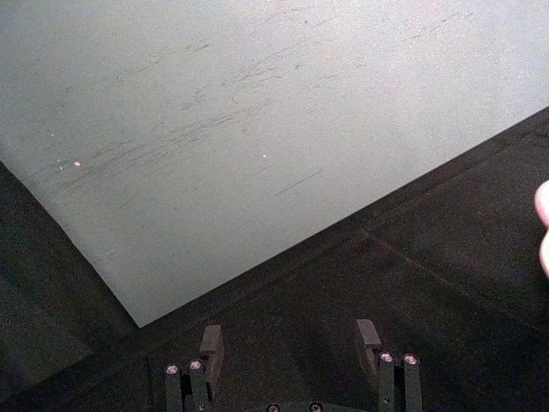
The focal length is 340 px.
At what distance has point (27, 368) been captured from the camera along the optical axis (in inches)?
20.90

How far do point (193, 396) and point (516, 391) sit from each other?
0.22 m

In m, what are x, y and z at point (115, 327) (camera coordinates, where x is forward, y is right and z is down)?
(0.658, -0.315, 0.248)

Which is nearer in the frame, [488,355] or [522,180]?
[488,355]

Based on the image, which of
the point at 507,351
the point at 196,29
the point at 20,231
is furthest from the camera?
the point at 196,29

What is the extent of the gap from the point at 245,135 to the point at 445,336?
20.77 inches

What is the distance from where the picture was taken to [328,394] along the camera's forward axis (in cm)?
26.1

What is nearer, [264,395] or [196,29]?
[264,395]

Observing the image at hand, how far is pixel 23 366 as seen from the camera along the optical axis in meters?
0.53

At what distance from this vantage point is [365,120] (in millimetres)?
778

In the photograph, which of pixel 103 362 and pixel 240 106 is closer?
pixel 103 362

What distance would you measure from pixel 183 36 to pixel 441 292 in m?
0.57

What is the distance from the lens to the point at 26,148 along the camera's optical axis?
0.58 m

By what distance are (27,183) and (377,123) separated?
720 mm

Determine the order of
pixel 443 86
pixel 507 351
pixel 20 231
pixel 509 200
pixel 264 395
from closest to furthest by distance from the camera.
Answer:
1. pixel 507 351
2. pixel 264 395
3. pixel 509 200
4. pixel 20 231
5. pixel 443 86

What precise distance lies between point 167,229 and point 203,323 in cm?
36.0

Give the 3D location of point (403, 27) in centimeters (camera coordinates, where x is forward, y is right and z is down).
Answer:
(74.0, 28.2, -38.4)

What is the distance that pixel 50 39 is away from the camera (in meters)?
0.54

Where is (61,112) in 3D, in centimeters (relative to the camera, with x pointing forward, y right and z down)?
(57.6, -36.9, -15.3)

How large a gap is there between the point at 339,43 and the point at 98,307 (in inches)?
28.00

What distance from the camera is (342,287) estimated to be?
350 mm

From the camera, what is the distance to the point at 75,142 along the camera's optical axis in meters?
0.60

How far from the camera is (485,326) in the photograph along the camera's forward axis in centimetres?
26.7
